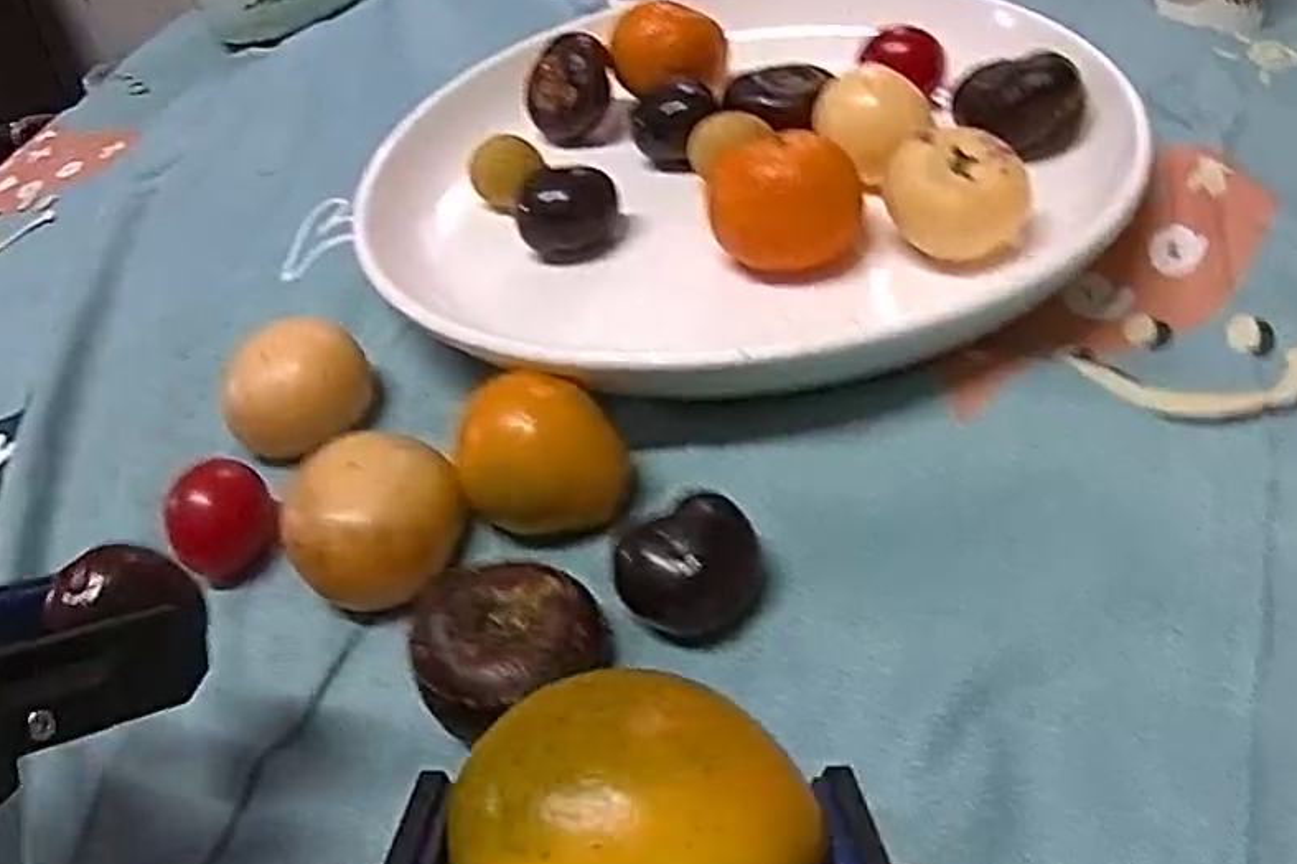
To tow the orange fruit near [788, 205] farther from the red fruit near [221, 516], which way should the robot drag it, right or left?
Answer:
right
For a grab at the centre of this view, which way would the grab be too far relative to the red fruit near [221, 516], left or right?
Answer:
right
